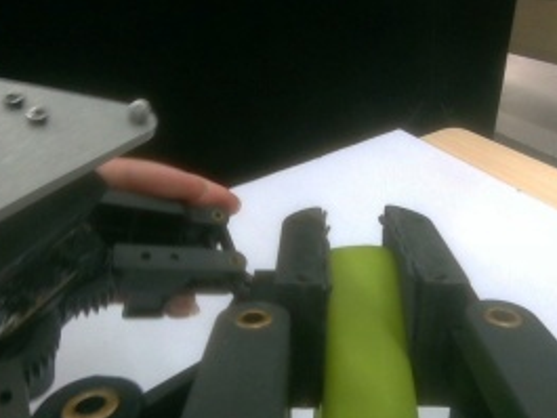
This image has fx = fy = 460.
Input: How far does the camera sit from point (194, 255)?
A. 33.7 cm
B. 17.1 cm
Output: B.
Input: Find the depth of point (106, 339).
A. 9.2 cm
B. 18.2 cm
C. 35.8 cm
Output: C.
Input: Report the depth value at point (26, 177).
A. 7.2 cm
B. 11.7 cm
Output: B.
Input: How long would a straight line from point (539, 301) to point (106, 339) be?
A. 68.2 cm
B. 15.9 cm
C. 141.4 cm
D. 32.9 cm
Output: D.
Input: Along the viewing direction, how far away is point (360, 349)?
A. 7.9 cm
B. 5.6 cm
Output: A.
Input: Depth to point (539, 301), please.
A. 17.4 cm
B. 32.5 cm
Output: B.
